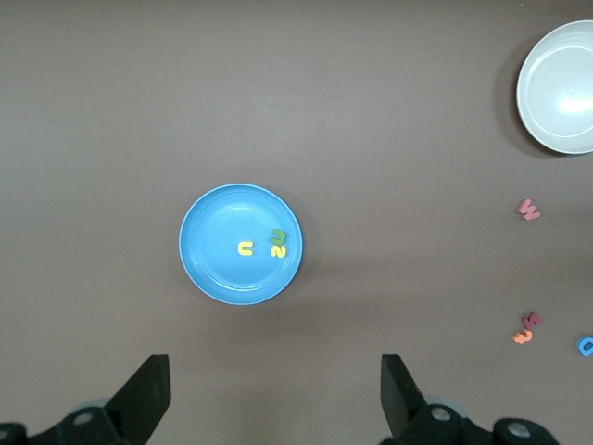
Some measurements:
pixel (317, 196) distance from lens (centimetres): 59.2
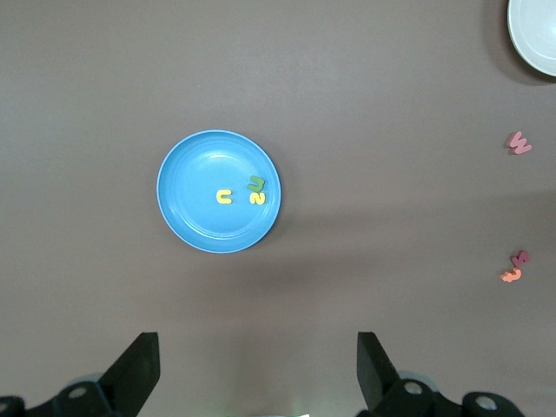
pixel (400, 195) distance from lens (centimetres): 55.0
